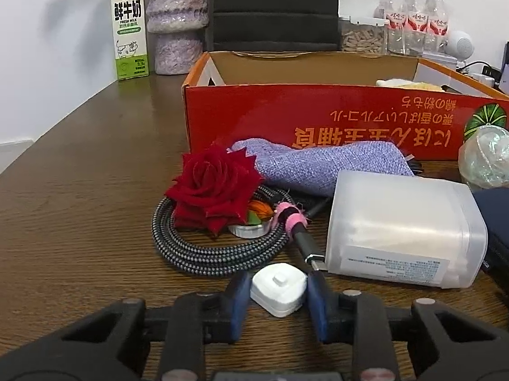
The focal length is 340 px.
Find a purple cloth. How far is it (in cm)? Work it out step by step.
Pixel: (311, 169)
Edges: (321, 195), (322, 147)
Apparent size = sqrt((322 - 321)^2 + (195 - 147)^2) = 48 px
Actual size ≈ 3.2 cm
Depth = focal length * actual size / apparent size = 340 * 3.2 / 48 = 22.7 cm
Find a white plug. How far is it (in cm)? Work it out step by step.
Pixel: (278, 284)
Edges: (259, 271), (301, 304)
Apparent size = sqrt((301 - 259)^2 + (304 - 271)^2) = 53 px
Actual size ≈ 2.6 cm
Depth = focal length * actual size / apparent size = 340 * 2.6 / 53 = 16.7 cm
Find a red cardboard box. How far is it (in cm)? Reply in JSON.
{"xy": [298, 100], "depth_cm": 26.3}
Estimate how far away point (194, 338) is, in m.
0.07
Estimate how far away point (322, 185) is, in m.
0.22
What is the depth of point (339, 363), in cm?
13.6
